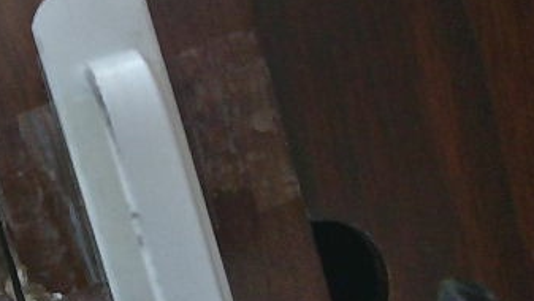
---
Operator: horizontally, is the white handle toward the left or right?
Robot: Left
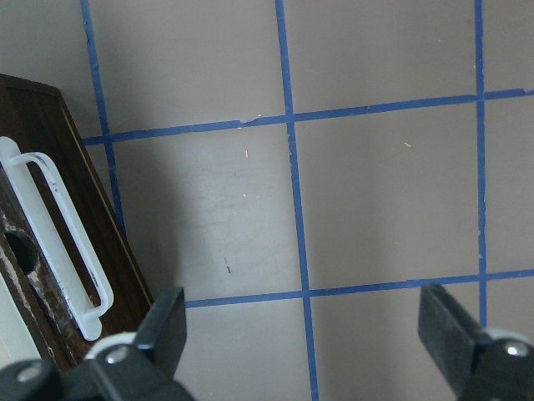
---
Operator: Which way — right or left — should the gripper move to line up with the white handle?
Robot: Left
